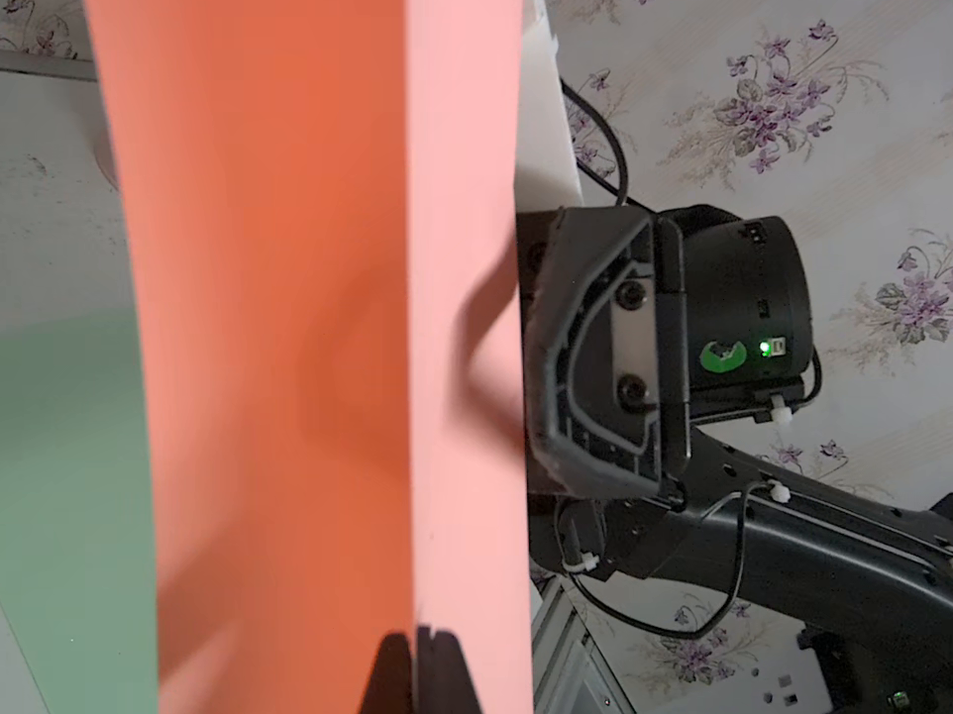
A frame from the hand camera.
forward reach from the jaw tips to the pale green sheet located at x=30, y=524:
0.256 meters
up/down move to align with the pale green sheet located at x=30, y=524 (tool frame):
0.234 meters down
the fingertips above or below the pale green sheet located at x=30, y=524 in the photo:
below
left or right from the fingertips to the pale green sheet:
left
